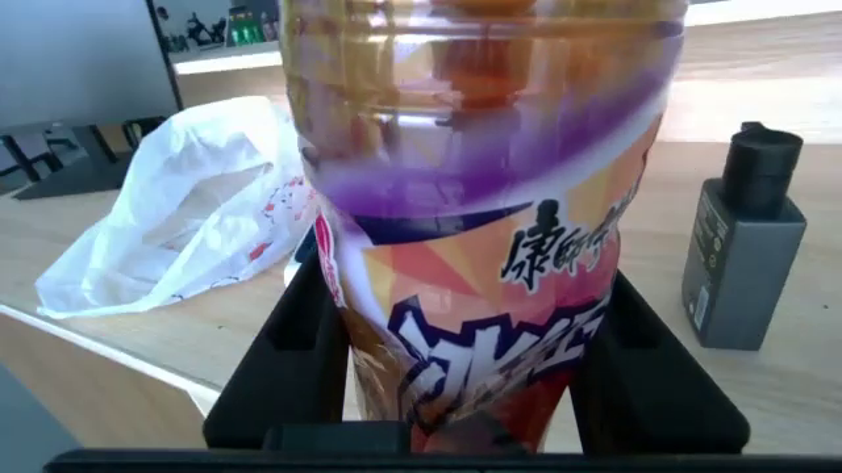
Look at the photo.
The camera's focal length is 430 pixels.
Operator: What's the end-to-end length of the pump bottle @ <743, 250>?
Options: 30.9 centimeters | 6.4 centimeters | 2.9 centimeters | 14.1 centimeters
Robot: 14.1 centimeters
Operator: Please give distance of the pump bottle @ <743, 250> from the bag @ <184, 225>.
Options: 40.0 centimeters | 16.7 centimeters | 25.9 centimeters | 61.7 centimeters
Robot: 61.7 centimeters
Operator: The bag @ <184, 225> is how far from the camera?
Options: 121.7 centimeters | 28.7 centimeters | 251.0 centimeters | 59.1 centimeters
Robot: 59.1 centimeters
